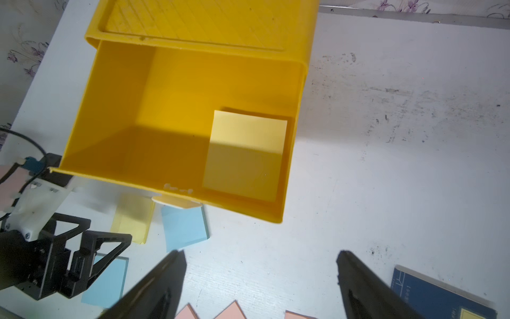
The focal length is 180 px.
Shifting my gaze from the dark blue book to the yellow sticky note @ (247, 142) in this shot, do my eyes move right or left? left
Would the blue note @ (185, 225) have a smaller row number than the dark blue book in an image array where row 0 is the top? yes
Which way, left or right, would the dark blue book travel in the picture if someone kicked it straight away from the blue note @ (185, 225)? right
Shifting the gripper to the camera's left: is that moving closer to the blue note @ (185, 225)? yes
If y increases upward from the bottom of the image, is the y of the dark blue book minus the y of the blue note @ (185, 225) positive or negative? negative
